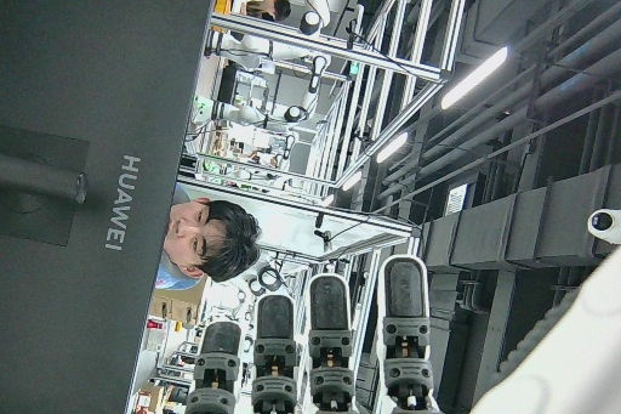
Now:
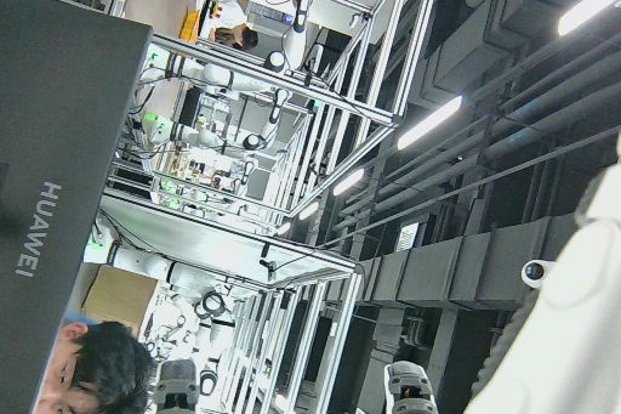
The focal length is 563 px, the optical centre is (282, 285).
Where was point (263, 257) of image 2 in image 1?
[318, 228]
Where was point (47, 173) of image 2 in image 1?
[126, 146]
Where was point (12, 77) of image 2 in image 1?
[84, 53]
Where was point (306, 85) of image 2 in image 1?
[348, 48]
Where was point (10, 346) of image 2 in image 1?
[106, 318]
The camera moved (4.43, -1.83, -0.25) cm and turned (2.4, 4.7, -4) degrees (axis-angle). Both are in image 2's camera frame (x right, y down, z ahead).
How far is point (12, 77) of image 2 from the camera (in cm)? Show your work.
In image 1: (84, 53)
Lens distortion: small
Corrected for the turn = (84, 53) rotated by (-2.4, -4.7, 4) degrees = (51, 58)
Shift in x = 51 − 12 = 39 px
Pixels from centre = 51 − 282 = -231 px
Depth = (focal length × move right − pixels from centre × move ahead) / shift = (563 × 4.43 − (-231) × (-0.25)) / 39 = (2494.09 − 57.75) / 39 = 2436.34 / 39 = 62.5 cm
